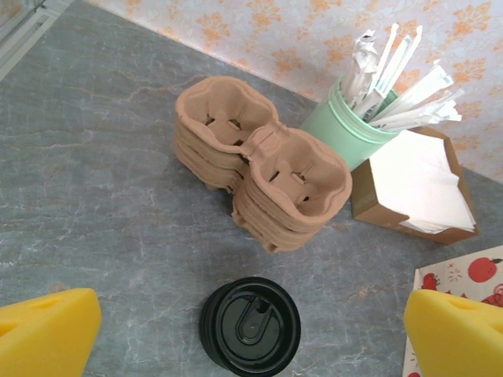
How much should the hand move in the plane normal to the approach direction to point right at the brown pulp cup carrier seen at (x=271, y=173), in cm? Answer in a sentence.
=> Aligning the claw with the brown pulp cup carrier seen at (x=271, y=173) in gripper coordinates takes 2.2 cm right and 6.8 cm down.
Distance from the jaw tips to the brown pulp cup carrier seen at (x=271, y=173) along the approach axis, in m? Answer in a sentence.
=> The along-axis distance from the fingertips to the brown pulp cup carrier seen at (x=271, y=173) works out to 0.264 m.
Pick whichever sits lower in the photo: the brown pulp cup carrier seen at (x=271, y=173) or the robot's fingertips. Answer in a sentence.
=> In the photo, the robot's fingertips appear lower than the brown pulp cup carrier seen at (x=271, y=173).
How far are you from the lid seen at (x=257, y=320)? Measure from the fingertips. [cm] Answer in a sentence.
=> The lid seen at (x=257, y=320) sits 23.5 cm from the gripper's fingertips.
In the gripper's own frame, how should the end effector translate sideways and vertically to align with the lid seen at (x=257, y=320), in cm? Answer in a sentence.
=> The alignment correction needed for the lid seen at (x=257, y=320) in the end effector's frame is 0.6 cm right and 18.0 cm down.
